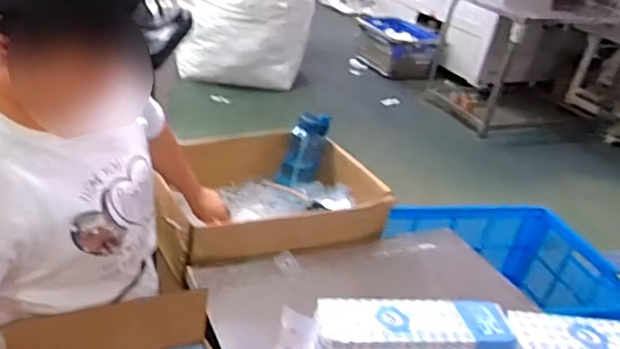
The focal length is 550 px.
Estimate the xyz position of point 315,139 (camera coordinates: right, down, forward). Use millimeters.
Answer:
(8, -114, 1799)

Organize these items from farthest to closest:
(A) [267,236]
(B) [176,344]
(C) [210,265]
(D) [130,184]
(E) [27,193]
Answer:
(A) [267,236] → (C) [210,265] → (B) [176,344] → (D) [130,184] → (E) [27,193]

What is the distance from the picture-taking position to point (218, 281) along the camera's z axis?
1.241m

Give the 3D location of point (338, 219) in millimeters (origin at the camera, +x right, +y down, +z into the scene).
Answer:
(66, 117, 1498)

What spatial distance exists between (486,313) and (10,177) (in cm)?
85.4

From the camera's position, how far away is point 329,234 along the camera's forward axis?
148.4 cm

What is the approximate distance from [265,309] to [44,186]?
0.673 m

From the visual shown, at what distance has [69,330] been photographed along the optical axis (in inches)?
35.64

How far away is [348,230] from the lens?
1499 millimetres

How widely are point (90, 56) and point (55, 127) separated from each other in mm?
128

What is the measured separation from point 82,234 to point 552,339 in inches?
32.64

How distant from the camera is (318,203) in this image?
1.692 meters

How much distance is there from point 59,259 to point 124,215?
12.4 cm

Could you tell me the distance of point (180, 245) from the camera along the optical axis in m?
1.285

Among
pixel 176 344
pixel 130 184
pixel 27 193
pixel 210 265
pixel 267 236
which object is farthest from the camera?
pixel 267 236

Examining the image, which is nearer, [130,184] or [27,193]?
[27,193]

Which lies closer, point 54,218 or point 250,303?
point 54,218

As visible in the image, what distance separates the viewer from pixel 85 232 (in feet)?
2.543

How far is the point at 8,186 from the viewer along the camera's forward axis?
67.6cm

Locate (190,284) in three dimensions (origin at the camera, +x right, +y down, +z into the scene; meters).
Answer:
(-0.277, 0.251, 1.243)

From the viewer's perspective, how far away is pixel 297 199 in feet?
5.524

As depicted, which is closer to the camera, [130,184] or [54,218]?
[54,218]

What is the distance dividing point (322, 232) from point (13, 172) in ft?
2.993
